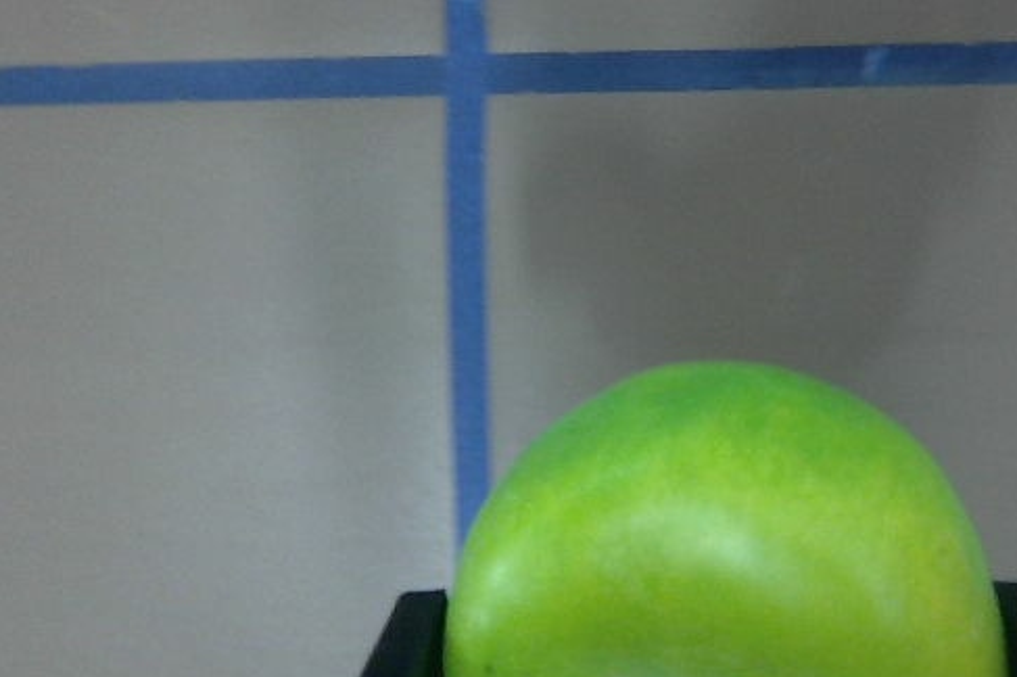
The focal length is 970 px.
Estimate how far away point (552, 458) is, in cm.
14.7
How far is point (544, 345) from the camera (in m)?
0.254
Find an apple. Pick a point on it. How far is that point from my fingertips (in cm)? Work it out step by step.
Where the fingertips would meet: at (711, 616), depth ≈ 16.0 cm
Apple: at (725, 569), depth ≈ 12.8 cm
Ahead = object depth − fingertip depth = 12.8 − 16.0 = -3.2 cm
Right of the fingertips ≈ -0.1 cm
Down from the fingertips ≈ -1.8 cm
Total distance = √(ahead² + right² + down²) = √((-3.2)² + (-0.1)² + (-1.8)²) = 3.7 cm
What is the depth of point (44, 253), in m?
0.248
